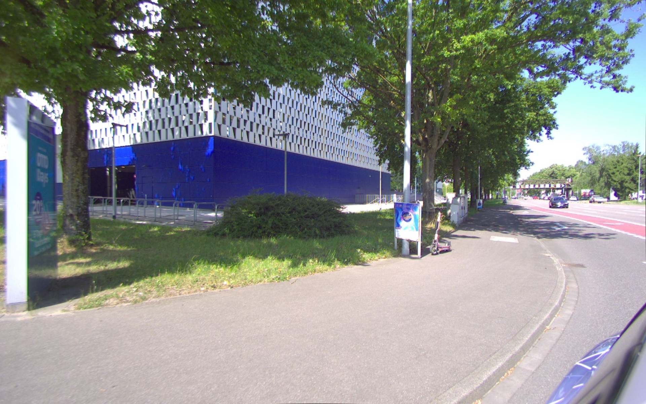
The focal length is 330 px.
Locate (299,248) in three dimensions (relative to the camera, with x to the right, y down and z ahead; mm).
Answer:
(-434, 1124, 7734)

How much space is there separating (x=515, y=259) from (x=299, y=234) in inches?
229

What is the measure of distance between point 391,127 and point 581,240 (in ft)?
25.9

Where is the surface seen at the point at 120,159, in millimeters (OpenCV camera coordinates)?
(-15734, -2965, 26563)

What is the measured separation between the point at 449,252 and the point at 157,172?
22110 mm

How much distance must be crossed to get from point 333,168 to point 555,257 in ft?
98.4

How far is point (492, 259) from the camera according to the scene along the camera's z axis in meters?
7.90

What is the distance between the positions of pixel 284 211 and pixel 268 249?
2.94 meters

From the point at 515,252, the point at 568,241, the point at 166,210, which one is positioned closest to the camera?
the point at 515,252

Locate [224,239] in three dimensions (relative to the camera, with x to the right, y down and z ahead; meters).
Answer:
(-2.81, 1.19, 9.92)

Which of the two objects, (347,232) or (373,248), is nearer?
(373,248)

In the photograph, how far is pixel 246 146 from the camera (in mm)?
24593

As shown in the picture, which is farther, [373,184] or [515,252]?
[373,184]

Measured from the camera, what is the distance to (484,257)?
7.99m

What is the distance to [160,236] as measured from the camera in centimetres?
1030

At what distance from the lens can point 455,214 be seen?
17.2 metres

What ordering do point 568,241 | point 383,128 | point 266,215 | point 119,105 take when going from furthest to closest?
point 383,128
point 568,241
point 266,215
point 119,105

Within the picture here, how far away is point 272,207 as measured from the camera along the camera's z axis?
11048 millimetres

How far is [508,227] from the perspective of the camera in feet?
53.5

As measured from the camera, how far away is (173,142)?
23.6 m

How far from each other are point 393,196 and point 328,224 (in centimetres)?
4541

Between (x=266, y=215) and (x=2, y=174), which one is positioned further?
(x=2, y=174)

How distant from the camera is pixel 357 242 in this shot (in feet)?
30.0
